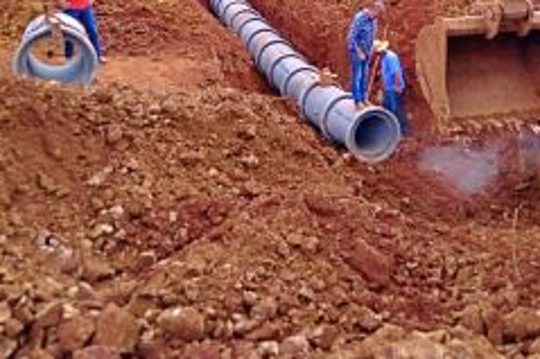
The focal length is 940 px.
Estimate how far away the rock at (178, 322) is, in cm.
471.1
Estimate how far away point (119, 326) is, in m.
4.61
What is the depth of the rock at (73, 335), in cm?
457.0
